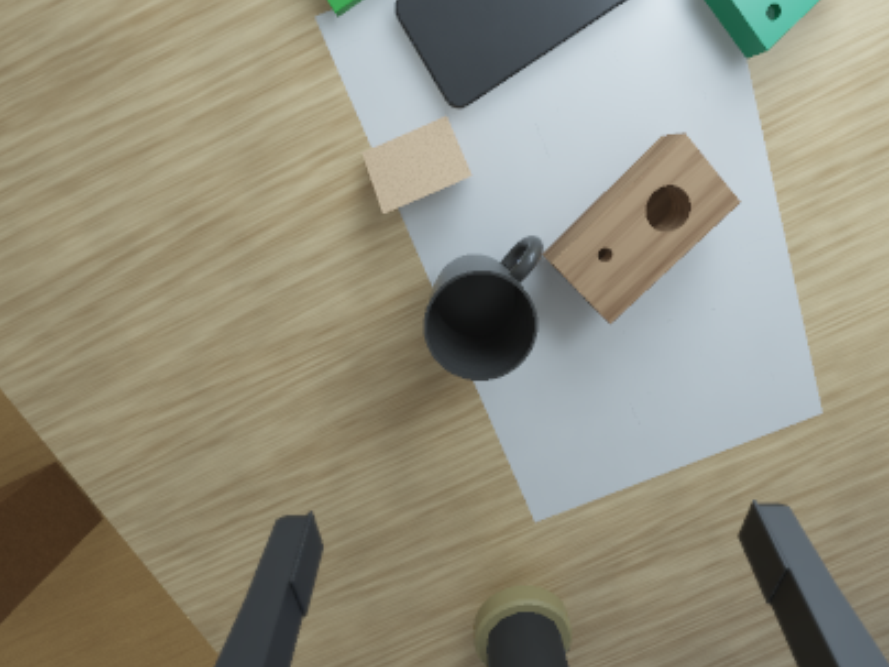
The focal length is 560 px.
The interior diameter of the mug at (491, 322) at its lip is 6.6 centimetres.
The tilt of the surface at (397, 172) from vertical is 51 degrees.
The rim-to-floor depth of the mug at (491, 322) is 8.0 centimetres.
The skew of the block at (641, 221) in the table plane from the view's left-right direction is 46 degrees.
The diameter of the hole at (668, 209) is 3.1 centimetres.
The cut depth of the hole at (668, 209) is 3.5 centimetres.
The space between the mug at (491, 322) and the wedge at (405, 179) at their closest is 4.8 centimetres.
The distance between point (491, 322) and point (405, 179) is 12.1 centimetres.
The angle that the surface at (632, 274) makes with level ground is 0 degrees.
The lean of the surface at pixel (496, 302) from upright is 90 degrees.
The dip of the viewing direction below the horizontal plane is 73 degrees.
